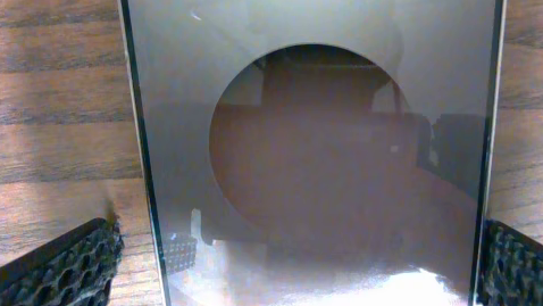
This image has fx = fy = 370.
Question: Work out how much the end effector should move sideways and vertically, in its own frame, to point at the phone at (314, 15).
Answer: The gripper should go 0.4 centimeters to the right and 5.6 centimeters up.

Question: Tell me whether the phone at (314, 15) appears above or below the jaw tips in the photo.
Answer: The phone at (314, 15) appears above the jaw tips in the photo.

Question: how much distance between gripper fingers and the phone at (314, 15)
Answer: About 5.7 centimeters straight-line.

